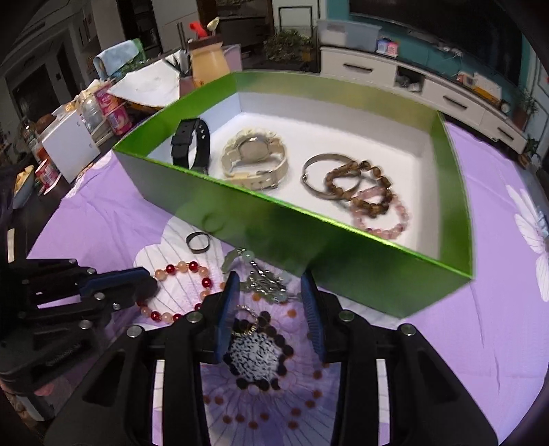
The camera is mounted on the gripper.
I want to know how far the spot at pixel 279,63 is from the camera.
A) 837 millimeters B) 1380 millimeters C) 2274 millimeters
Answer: B) 1380 millimeters
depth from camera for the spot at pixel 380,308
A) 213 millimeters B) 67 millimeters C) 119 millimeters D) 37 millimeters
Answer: C) 119 millimeters
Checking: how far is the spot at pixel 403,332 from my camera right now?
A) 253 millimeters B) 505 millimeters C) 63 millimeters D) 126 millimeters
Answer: C) 63 millimeters
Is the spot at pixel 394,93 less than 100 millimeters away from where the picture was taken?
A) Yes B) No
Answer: B) No
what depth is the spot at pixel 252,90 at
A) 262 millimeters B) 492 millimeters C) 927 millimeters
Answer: A) 262 millimeters
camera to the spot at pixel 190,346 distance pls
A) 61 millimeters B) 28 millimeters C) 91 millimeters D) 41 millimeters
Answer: A) 61 millimeters
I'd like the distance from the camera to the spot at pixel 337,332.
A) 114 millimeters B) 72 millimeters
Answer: B) 72 millimeters
